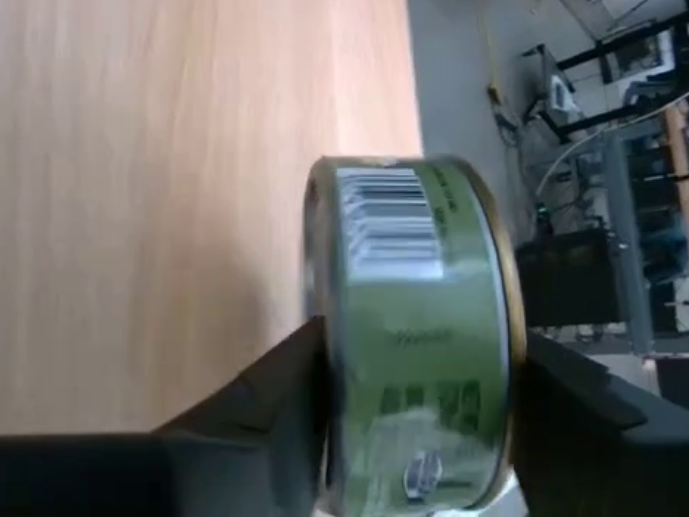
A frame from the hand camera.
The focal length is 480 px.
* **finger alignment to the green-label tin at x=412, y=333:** Left: 0.3 centimeters / up: 1.5 centimeters.
